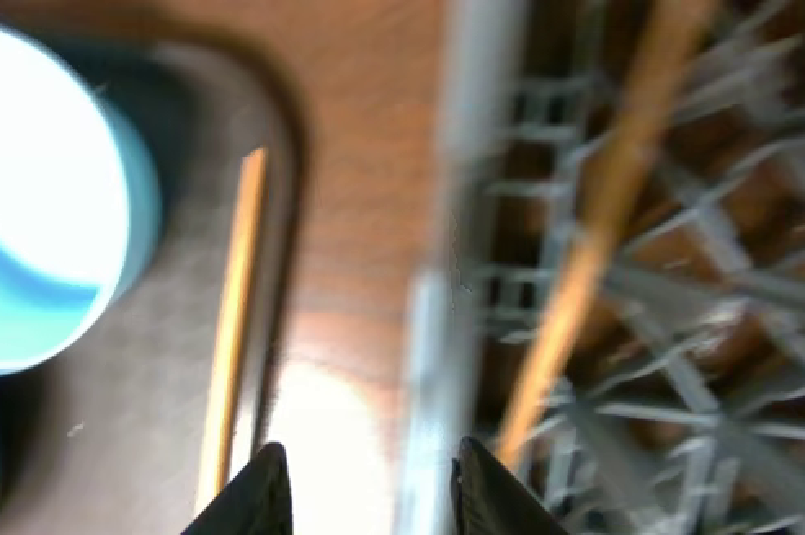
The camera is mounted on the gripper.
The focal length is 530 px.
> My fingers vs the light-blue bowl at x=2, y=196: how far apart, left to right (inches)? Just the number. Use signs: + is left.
6
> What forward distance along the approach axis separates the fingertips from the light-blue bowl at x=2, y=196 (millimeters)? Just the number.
150
